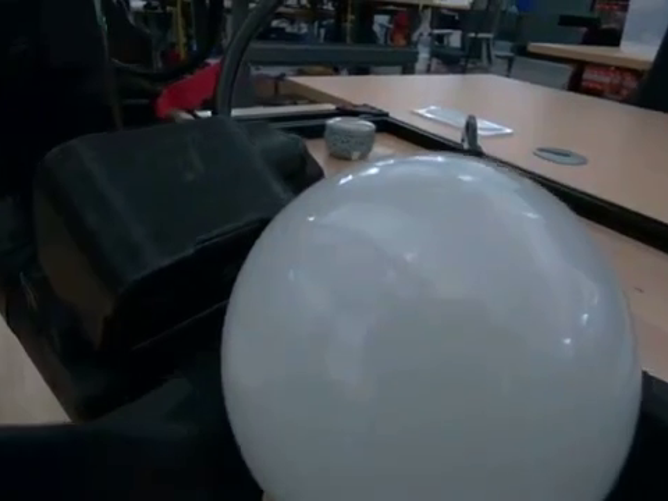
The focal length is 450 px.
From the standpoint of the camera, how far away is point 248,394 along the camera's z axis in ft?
0.204

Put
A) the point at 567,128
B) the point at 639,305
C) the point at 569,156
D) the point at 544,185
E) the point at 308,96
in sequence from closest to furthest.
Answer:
the point at 639,305
the point at 544,185
the point at 569,156
the point at 567,128
the point at 308,96

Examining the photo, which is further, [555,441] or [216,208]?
[216,208]

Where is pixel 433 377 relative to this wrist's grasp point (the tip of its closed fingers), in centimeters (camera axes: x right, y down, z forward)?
(-0.4, -0.4, -5.4)

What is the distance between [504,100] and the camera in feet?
3.240

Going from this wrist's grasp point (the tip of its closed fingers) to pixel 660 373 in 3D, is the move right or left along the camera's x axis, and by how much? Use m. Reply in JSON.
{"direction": "right", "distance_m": 0.173}

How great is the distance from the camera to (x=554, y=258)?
5.9 cm

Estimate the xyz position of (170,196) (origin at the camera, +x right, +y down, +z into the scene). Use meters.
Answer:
(-0.033, -0.011, 0.094)

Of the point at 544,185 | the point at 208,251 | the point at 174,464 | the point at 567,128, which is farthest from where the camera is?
the point at 567,128

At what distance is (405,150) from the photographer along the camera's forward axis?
2.010 ft

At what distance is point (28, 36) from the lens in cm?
11.9

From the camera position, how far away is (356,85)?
3.333 ft

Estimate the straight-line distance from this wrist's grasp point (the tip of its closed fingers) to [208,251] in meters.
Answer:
0.048

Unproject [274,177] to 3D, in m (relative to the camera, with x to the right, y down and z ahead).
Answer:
(-0.014, -0.017, 0.109)

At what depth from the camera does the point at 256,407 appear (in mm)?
61

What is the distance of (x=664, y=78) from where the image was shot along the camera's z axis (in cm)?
109.0

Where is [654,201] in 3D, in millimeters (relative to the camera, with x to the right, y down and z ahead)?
(368, -57, 499)

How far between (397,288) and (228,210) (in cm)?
5.2

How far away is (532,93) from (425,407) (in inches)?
47.81

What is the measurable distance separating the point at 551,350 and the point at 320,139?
1.936ft

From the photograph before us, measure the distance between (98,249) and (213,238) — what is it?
0.021 m

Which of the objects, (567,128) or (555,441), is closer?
(555,441)

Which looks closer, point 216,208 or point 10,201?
point 216,208

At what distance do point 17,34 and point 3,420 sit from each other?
6.93 inches

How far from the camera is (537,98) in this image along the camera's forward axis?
1060mm

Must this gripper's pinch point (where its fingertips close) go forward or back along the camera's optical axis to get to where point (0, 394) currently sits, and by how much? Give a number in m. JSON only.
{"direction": "forward", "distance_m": 0.115}

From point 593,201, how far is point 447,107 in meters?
0.473
